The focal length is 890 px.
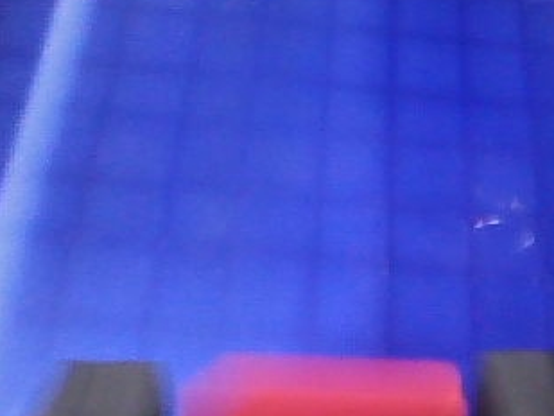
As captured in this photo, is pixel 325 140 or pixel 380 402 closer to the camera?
pixel 380 402

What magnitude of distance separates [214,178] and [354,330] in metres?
0.088

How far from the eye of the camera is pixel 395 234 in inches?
14.25

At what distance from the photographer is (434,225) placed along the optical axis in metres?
0.366

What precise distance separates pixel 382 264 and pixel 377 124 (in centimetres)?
7.0

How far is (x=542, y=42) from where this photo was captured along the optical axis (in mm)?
420

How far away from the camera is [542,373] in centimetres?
10.3

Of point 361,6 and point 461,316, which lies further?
point 361,6

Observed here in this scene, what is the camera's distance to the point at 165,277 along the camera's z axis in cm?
34.6

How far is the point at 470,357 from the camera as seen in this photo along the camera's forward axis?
336mm

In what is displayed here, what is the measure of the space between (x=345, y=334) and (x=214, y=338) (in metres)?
0.049

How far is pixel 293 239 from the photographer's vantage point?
359mm

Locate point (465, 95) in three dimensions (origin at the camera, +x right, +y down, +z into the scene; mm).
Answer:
(86, -52, 402)

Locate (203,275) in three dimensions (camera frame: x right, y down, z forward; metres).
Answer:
(-0.029, 0.026, 0.348)

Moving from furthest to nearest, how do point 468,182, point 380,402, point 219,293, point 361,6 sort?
point 361,6 > point 468,182 > point 219,293 > point 380,402

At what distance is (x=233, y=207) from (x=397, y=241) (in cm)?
6.8

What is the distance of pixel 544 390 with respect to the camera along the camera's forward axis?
10.0 centimetres

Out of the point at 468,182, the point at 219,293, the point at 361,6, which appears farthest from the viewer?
the point at 361,6

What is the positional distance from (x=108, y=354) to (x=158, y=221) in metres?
0.058

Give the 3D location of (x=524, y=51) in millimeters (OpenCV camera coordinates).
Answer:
(118, -75, 416)

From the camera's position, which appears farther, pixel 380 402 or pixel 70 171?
pixel 70 171

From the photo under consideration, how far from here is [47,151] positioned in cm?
37.3

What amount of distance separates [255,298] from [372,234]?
56 mm
